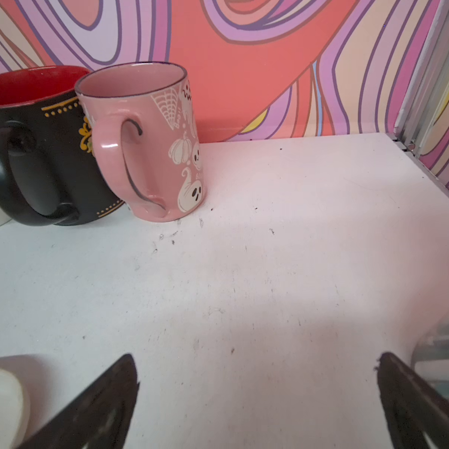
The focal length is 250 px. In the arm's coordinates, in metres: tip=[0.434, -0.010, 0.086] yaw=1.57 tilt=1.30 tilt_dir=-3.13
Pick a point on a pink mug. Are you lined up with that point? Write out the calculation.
Pink mug: at (136, 101)
Where the gripper would land if lowered straight down: (252, 419)
Offset right in the picture ≈ -0.079 m
Offset up in the picture ≈ 0.150 m
Picture right, in the arm's axes = (cos(yaw), sin(yaw)) = (cos(1.57), sin(1.57)) = (0.001, 1.000)
Picture up, in the arm's axes = (-sin(yaw), cos(yaw)) = (-1.000, 0.001)
Move = offset right * picture right + offset up * picture up = -0.079 * (0.001, 1.000) + 0.150 * (-1.000, 0.001) = (-0.150, -0.079) m
New position = tip + move = (0.434, -0.010) + (-0.150, -0.079) = (0.284, -0.089) m
Distance to move = sqrt((-0.150)^2 + (-0.079)^2) = 0.170 m
Lined up (within 0.02 m)? 0.170 >= 0.02, so no
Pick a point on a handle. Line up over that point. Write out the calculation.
Handle: at (109, 125)
Where the gripper would land if lowered straight down: (252, 419)
Offset right in the picture ≈ -0.090 m
Offset up in the picture ≈ 0.124 m
Picture right, in the arm's axes = (cos(yaw), sin(yaw)) = (cos(1.57), sin(1.57)) = (0.001, 1.000)
Picture up, in the arm's axes = (-sin(yaw), cos(yaw)) = (-1.000, 0.001)
Move = offset right * picture right + offset up * picture up = -0.090 * (0.001, 1.000) + 0.124 * (-1.000, 0.001) = (-0.124, -0.090) m
New position = tip + move = (0.434, -0.010) + (-0.124, -0.090) = (0.310, -0.100) m
Distance to move = sqrt((-0.124)^2 + (-0.090)^2) = 0.153 m
Lined up to begin with (within 0.02 m)? 0.153 >= 0.02, so no
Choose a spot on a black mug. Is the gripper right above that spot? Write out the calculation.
Black mug: at (21, 111)
Where the gripper would land if lowered straight down: (252, 419)
Offset right in the picture ≈ -0.168 m
Offset up in the picture ≈ 0.155 m
Picture right, in the arm's axes = (cos(yaw), sin(yaw)) = (cos(1.57), sin(1.57)) = (0.001, 1.000)
Picture up, in the arm's axes = (-sin(yaw), cos(yaw)) = (-1.000, 0.001)
Move = offset right * picture right + offset up * picture up = -0.168 * (0.001, 1.000) + 0.155 * (-1.000, 0.001) = (-0.155, -0.168) m
New position = tip + move = (0.434, -0.010) + (-0.155, -0.168) = (0.279, -0.178) m
Distance to move = sqrt((-0.155)^2 + (-0.168)^2) = 0.229 m
Lined up (within 0.02 m)? 0.229 >= 0.02, so no
